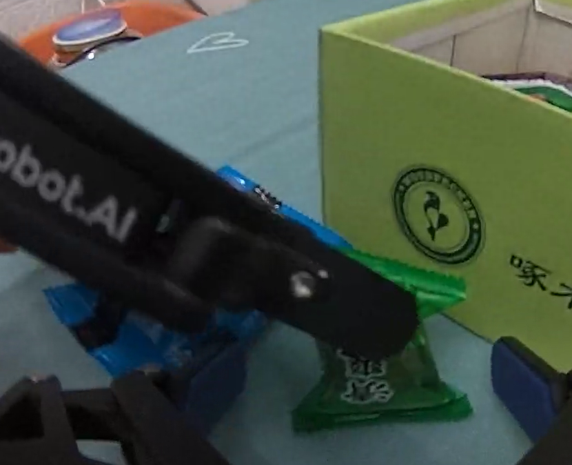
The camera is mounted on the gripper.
Of the surface at (343, 432) and the surface at (544, 135), the one with the larger depth is the surface at (343, 432).
From the viewpoint of this photo, the surface at (436, 161) is 14.6 cm away.
distance from the surface at (544, 135) to the surface at (344, 236) is roughly 9.8 cm
In camera coordinates, the surface at (334, 381) has a depth of 15.5 cm.
Of the surface at (309, 127) and the surface at (344, 236), the one in front from the camera's view is the surface at (344, 236).
